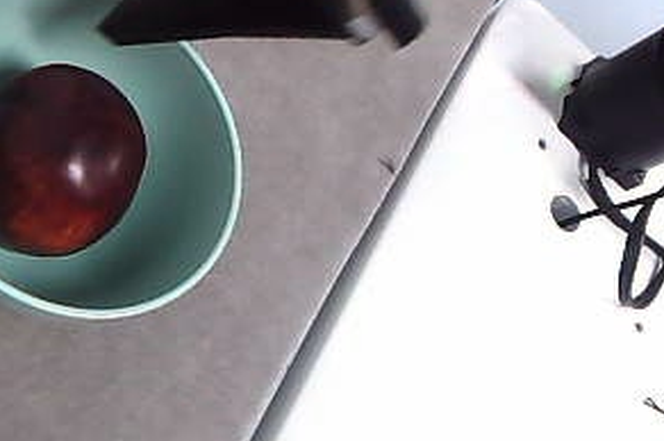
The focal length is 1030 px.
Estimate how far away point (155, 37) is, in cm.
33.6
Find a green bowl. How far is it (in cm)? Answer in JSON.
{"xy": [10, 23], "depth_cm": 36.2}
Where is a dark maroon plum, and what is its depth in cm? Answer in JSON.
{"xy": [60, 146], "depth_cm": 33.4}
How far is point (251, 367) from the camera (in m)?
0.41
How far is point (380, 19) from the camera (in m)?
0.29
